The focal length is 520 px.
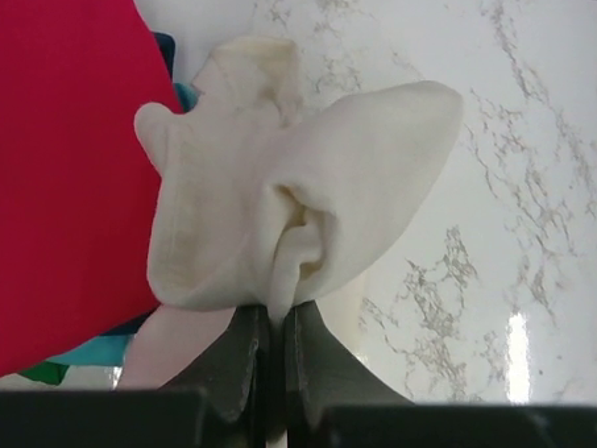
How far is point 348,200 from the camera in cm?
13.3

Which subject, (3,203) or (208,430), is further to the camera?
(3,203)

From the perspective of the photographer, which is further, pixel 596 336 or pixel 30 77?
pixel 596 336

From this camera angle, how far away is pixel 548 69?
1.562ft

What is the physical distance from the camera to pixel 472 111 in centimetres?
45.6

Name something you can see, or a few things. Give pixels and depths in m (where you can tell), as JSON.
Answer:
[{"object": "teal strip", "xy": [98, 348]}, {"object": "cream shirt", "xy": [285, 195], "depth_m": 0.129}]

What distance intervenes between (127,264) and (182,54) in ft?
0.637

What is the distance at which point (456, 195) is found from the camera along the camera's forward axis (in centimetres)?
44.5

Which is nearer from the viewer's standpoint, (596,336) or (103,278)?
(103,278)

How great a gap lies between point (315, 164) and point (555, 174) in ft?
1.335

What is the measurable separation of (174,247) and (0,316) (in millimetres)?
176

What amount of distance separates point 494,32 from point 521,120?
0.272 feet

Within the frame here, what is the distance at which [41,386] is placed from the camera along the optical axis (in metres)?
0.360

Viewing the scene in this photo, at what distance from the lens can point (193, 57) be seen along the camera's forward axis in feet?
1.333

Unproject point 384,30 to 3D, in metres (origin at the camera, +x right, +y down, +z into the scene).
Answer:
(0.073, -0.165, 0.444)

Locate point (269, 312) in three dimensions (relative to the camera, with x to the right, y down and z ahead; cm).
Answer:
(-0.7, 2.0, 11.7)

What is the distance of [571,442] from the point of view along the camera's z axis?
3.2 cm

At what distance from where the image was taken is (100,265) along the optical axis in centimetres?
28.6
